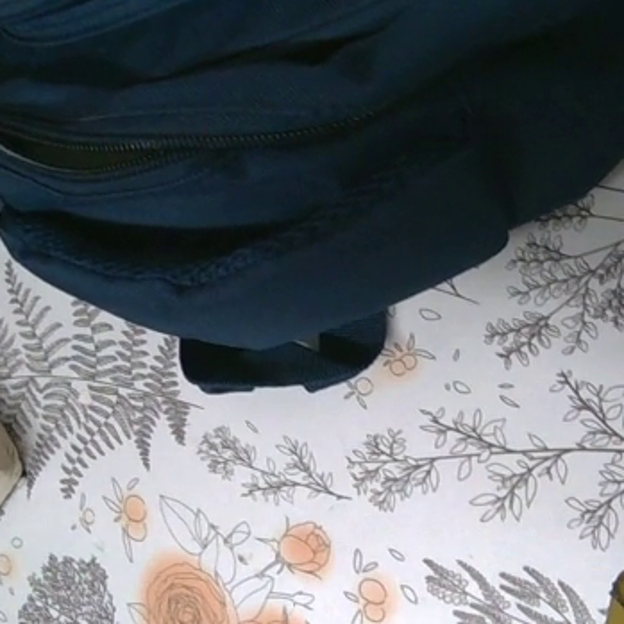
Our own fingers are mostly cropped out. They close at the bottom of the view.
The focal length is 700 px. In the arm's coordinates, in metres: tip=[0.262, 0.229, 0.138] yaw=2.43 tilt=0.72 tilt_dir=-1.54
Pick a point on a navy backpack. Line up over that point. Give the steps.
Navy backpack: pixel (319, 74)
Where the gripper would land: (497, 487)
Offset right in the picture ≈ -0.012 m
Offset up in the picture ≈ 0.092 m
Picture right, in the arm's axes = (cos(yaw), sin(yaw)) = (cos(2.43), sin(2.43)) = (-0.757, 0.653)
Picture up, in the arm's axes = (-sin(yaw), cos(yaw)) = (-0.653, -0.757)
Move = offset right × picture right + offset up × picture up = -0.012 × (-0.757, 0.653) + 0.092 × (-0.653, -0.757) = (-0.051, -0.077) m
Target = tip + move = (0.262, 0.229) + (-0.051, -0.077) = (0.211, 0.152) m
Length of the move = √((-0.051)² + (-0.077)²) = 0.092 m
Lined up already (within 0.02 m)? 0.092 ≥ 0.02, so no
